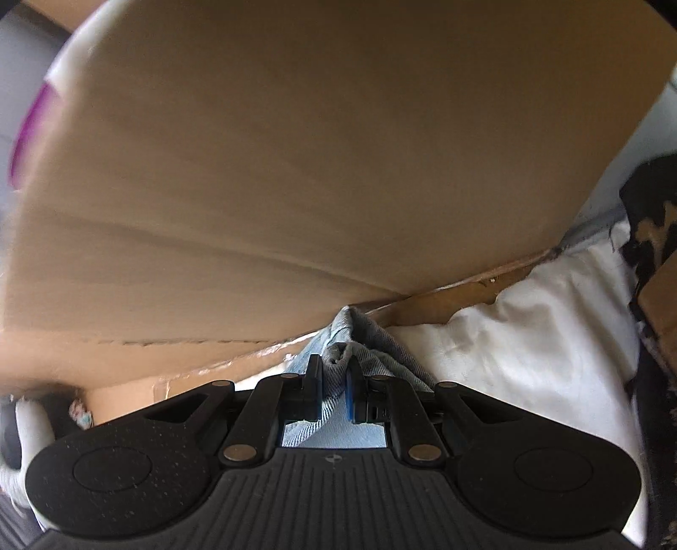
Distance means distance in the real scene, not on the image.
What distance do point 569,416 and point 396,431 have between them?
0.137 meters

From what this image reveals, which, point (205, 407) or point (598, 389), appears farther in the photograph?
point (598, 389)

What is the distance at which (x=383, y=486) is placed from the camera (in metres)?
0.049

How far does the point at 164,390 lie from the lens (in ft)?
1.020

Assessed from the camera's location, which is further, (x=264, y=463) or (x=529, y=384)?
(x=529, y=384)

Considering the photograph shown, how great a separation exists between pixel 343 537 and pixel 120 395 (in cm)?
47.5

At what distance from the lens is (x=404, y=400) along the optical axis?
8.2 centimetres

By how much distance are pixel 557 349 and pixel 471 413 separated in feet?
0.378

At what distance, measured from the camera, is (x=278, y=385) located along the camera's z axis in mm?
92

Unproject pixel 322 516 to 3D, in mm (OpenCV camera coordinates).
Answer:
(-2, 37, 42)

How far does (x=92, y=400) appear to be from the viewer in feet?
1.405

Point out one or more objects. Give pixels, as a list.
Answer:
- smooth brown cardboard box [296,169]

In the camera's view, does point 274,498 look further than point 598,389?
No

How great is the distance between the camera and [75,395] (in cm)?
45.1

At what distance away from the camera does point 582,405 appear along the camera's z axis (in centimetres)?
12.7

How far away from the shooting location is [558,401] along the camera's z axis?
5.37 inches

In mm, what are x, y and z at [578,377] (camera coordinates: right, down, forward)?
(134, 49, 132)

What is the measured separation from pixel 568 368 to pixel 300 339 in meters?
0.190
